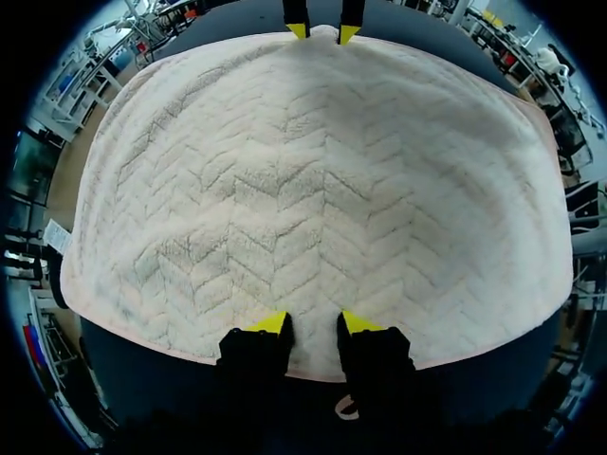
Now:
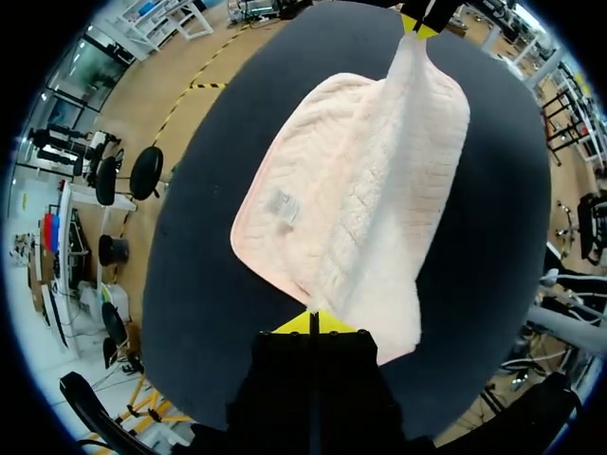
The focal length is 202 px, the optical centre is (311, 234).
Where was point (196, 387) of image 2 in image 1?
out of view
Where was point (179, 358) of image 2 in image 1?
out of view
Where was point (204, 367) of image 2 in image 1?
out of view
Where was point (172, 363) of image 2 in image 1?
out of view
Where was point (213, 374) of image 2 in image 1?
out of view
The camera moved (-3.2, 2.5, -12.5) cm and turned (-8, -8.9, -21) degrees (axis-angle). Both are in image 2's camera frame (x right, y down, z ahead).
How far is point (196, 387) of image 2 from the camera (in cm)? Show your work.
Match in image 1: out of view, so can't triangulate
Depth ≈ 24.7 cm
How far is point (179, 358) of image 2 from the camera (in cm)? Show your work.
Match in image 1: out of view, so can't triangulate
Depth ≈ 25.1 cm
